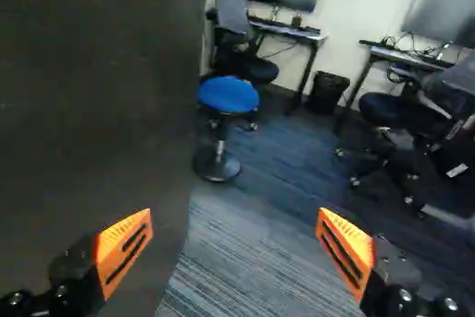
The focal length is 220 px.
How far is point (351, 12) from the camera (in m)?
2.17
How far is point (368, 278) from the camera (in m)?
0.12
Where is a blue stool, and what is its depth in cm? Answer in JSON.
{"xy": [228, 97], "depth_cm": 109.4}
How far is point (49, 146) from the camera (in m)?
0.21
